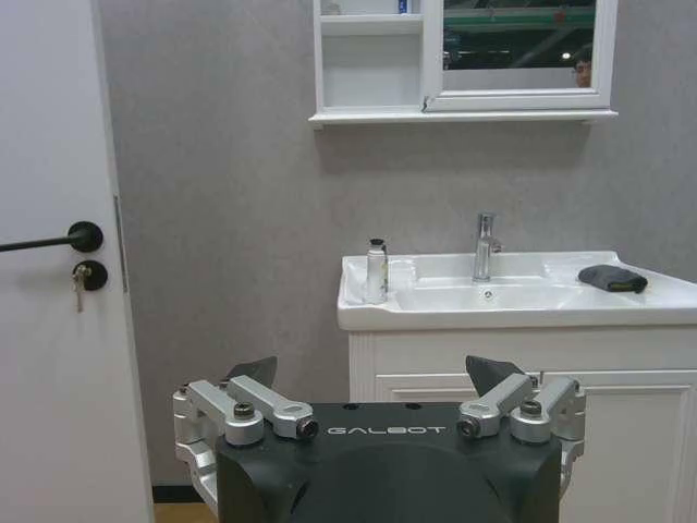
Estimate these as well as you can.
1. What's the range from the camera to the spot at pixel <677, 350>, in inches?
Around 32.7 inches
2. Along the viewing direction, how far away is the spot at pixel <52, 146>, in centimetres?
Around 66.4 centimetres
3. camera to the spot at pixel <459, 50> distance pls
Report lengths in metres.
Around 1.078 metres
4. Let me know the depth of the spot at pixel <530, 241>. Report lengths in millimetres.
Around 1245 millimetres
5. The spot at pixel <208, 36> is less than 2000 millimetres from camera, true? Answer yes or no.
Yes
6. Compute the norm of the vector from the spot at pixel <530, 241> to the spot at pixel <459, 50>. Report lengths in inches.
Around 22.2 inches
